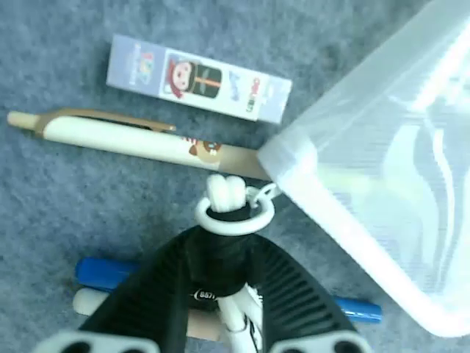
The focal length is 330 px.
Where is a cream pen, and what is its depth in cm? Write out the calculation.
Pixel: (131, 137)
Endpoints: (8, 113), (258, 160)
Size in pixels = sqrt((258 - 8)^2 + (160 - 113)^2) = 254 px
Physical size: about 9.5 cm
Depth = focal length * physical size / size in pixels = 330 * 9.5 / 254 = 12.3 cm
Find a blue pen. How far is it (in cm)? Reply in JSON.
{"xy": [103, 271], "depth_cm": 13.8}
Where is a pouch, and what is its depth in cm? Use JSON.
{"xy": [382, 176], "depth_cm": 14.3}
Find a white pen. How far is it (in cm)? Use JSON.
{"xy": [90, 300], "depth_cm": 14.3}
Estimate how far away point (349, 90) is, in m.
0.13
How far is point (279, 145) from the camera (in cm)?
13.0
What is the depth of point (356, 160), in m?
0.14
